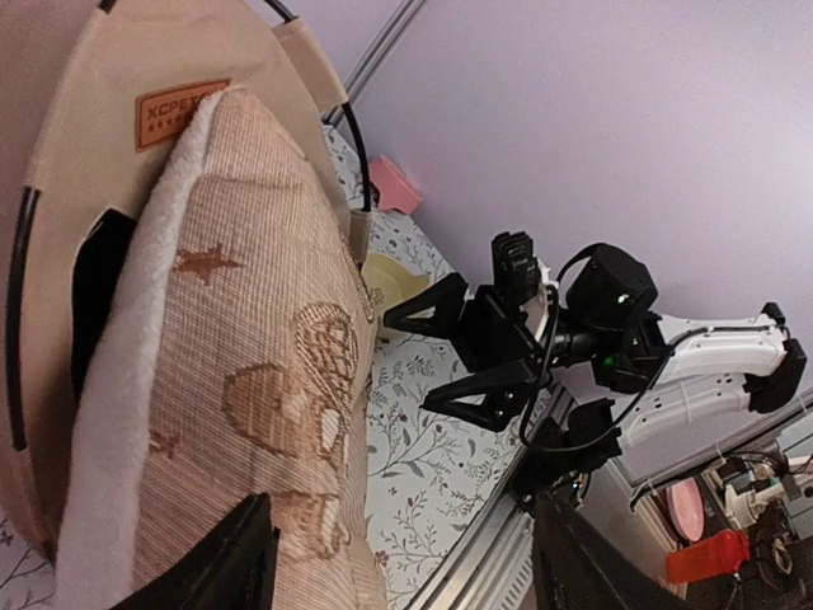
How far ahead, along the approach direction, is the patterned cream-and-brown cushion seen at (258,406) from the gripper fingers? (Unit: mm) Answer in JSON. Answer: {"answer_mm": 55}
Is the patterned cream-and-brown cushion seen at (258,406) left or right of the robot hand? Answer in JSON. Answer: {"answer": "left"}
